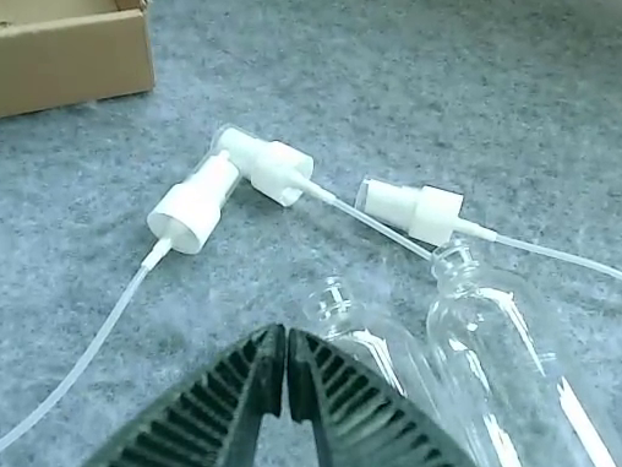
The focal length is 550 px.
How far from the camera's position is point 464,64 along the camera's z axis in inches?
12.06

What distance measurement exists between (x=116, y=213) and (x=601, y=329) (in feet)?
0.65

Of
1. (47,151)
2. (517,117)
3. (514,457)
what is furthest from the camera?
(517,117)

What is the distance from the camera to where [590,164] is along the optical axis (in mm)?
269

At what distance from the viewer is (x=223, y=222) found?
8.89 inches

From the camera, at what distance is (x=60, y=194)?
8.89 inches

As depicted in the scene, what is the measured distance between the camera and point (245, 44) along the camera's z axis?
29.5 cm

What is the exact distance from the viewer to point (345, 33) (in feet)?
1.02

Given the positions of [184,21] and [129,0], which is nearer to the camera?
[129,0]

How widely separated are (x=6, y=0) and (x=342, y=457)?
0.30m

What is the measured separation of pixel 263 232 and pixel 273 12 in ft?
0.50

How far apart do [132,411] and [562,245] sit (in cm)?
18.3

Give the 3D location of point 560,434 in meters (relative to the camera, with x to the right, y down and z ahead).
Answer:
(0.086, 0.069, 0.188)

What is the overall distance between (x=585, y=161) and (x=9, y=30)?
26.0cm

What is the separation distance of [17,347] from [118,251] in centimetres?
4.7

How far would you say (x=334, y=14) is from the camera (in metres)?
0.32

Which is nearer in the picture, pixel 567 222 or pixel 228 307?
pixel 228 307

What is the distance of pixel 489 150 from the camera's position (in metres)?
0.27

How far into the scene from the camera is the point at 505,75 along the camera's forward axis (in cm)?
30.4

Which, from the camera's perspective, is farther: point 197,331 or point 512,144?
point 512,144

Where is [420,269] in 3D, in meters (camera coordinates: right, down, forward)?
(0.044, 0.014, 0.221)

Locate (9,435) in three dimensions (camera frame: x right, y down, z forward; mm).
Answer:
(-92, 62, 171)

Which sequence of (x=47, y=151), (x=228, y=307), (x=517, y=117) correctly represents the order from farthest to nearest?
(x=517, y=117), (x=47, y=151), (x=228, y=307)
